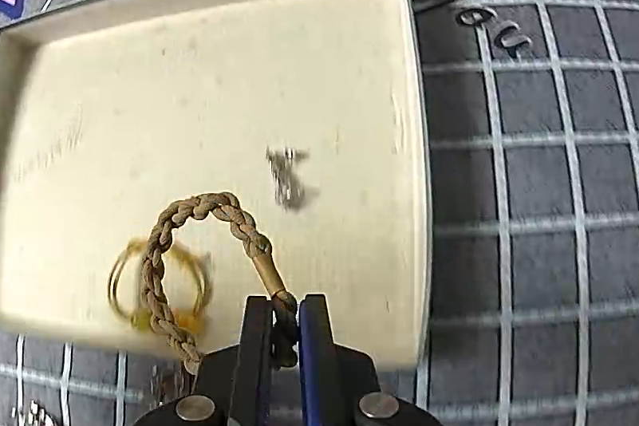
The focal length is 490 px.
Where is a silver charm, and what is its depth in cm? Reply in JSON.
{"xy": [291, 193], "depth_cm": 24.9}
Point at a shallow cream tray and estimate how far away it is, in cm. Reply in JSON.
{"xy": [118, 107], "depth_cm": 29.6}
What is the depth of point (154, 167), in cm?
27.5
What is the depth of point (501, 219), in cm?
21.9
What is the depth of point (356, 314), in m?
0.225
